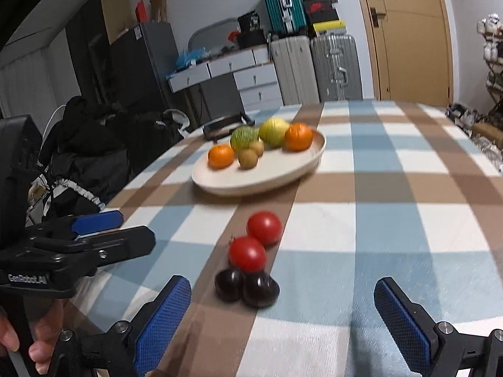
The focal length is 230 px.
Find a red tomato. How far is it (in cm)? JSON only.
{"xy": [264, 226], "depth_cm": 19.6}
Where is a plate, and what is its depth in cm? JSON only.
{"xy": [278, 159], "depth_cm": 33.9}
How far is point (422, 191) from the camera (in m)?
0.223
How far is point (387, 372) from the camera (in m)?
0.102
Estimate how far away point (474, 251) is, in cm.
14.7
